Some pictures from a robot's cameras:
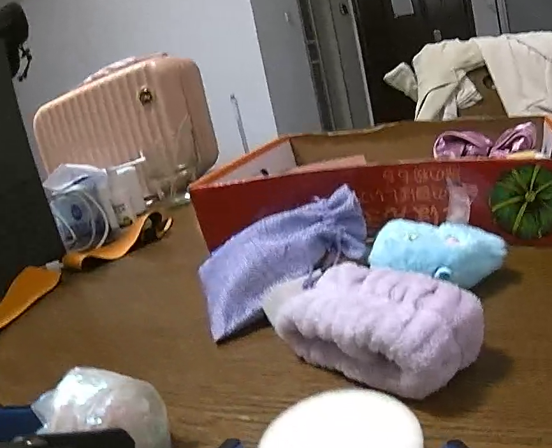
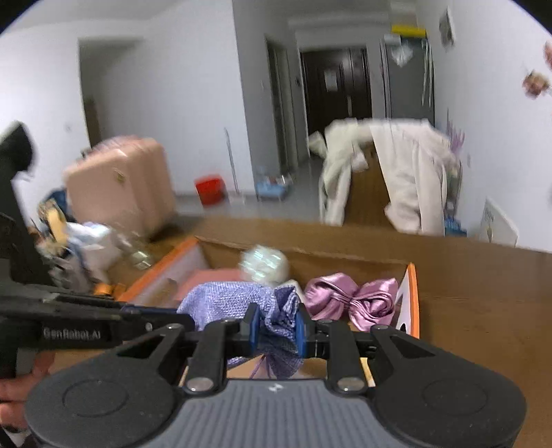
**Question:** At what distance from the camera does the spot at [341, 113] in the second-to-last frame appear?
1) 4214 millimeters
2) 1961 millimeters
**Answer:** 1)

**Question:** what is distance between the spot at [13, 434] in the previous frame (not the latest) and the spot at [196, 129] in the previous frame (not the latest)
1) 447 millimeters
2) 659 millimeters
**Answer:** 2)

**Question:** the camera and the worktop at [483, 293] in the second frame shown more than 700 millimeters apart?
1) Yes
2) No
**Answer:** 2)

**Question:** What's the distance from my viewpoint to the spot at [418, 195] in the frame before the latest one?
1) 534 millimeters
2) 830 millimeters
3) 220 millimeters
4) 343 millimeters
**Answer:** 4)

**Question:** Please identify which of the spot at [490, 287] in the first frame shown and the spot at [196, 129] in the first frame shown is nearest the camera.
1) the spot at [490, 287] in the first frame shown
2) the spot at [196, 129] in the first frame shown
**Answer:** 1)

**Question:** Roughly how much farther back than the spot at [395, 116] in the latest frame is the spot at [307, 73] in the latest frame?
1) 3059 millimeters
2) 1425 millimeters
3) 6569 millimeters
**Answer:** 2)

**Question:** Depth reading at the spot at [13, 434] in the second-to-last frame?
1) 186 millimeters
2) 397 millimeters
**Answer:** 1)

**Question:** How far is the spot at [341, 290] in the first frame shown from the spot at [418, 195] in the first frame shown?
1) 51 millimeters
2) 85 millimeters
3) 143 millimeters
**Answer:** 3)

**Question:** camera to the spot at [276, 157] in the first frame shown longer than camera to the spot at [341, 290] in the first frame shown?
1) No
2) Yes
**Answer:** 2)

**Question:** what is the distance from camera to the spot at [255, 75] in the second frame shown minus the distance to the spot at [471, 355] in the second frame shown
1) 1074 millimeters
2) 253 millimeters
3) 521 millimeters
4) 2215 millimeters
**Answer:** 4)

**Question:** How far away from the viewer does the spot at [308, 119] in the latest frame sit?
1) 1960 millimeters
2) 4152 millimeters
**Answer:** 2)

